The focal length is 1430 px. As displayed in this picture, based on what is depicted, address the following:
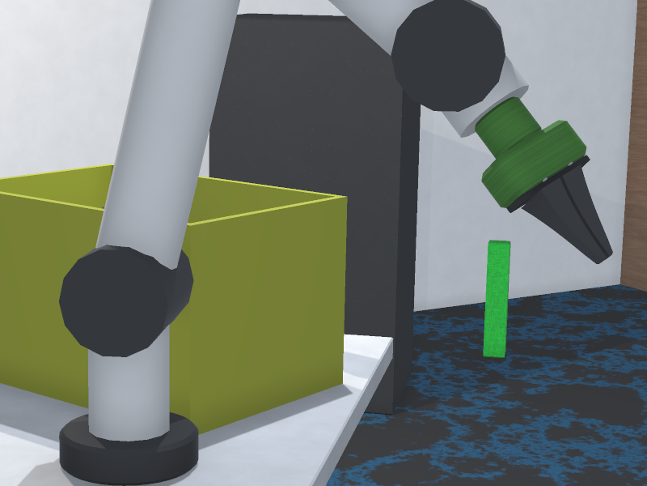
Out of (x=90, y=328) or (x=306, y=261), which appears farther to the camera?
(x=306, y=261)

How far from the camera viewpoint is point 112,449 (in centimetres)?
131.3

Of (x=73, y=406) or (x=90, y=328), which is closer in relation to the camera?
(x=90, y=328)

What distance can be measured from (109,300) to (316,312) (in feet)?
1.179

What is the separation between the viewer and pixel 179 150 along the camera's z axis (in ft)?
4.220

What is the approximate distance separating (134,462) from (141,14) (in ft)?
10.018

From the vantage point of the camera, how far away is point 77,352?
154.5cm

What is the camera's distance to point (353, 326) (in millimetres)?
3758

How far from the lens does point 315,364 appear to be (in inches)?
63.46

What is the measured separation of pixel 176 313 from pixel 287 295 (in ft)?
0.761

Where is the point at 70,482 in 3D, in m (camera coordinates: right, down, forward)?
(-0.235, 0.222, 1.325)

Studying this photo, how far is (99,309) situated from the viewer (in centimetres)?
129.8

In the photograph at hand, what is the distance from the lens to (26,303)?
158.6cm

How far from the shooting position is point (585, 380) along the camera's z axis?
4150 mm

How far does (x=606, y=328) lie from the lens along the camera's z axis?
4.765 m

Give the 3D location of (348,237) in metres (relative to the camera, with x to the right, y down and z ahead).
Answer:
(0.066, -0.014, 3.716)

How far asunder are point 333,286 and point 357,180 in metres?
2.076

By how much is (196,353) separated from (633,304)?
3.871 meters

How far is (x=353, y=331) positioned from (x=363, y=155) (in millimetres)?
466

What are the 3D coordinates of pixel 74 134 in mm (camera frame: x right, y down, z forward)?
(-726, -315, 4168)
